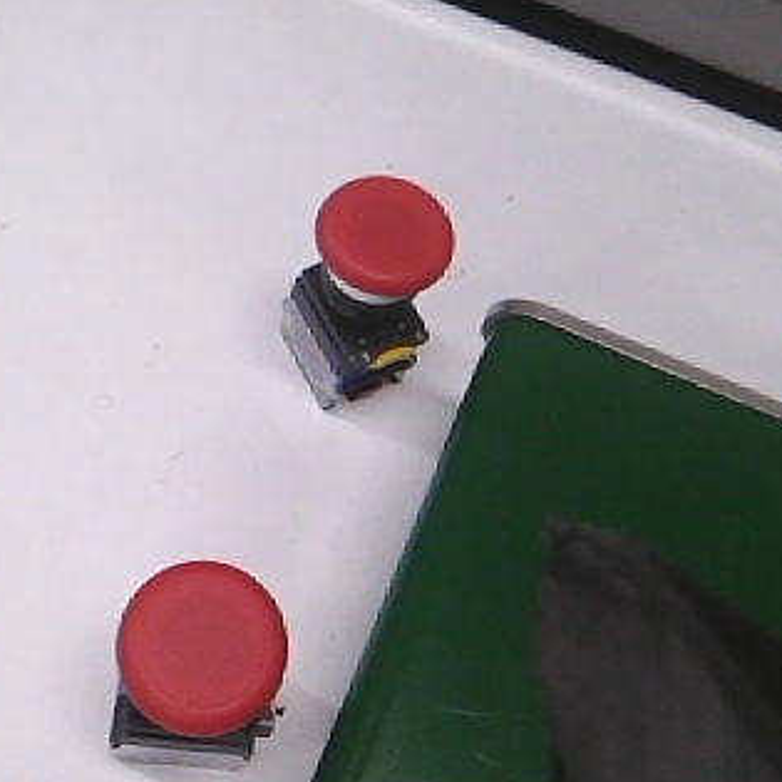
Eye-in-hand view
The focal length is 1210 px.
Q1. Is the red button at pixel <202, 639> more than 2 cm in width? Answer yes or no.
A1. Yes.

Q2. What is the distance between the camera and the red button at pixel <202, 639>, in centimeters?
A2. 26.9 cm.

